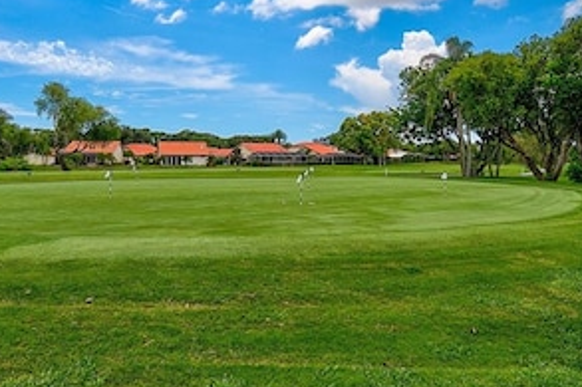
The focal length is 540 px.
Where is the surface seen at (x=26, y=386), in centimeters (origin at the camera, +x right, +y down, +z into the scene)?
(-200, 144, 399)

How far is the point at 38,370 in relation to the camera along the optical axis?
4284mm

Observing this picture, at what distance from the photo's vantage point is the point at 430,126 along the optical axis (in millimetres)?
50159

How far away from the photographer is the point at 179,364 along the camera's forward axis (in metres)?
4.54

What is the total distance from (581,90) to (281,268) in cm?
2957

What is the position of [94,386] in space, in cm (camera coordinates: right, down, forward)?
(-150, 143, 405)

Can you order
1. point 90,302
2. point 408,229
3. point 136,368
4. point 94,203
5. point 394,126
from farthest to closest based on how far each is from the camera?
point 394,126 > point 94,203 > point 408,229 > point 90,302 > point 136,368

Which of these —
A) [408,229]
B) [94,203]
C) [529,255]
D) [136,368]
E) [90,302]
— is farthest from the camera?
[94,203]

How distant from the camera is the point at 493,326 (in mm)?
5882

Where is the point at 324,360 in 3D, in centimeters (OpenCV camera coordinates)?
(25, 139, 480)

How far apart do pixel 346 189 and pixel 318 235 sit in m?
14.4

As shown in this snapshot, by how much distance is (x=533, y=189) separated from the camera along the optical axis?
24.3m

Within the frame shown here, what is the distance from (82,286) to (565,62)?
3175 cm

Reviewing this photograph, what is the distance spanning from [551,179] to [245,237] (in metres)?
33.4

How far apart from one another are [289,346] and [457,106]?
40460mm

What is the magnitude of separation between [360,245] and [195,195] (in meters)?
12.8

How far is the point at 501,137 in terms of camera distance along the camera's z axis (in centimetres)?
4230

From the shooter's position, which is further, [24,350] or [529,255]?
[529,255]

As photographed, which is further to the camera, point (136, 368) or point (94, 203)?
point (94, 203)

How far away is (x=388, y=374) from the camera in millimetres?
4557

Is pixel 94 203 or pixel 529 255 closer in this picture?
pixel 529 255

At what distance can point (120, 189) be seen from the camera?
25.7m

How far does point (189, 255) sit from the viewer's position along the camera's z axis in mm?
8165
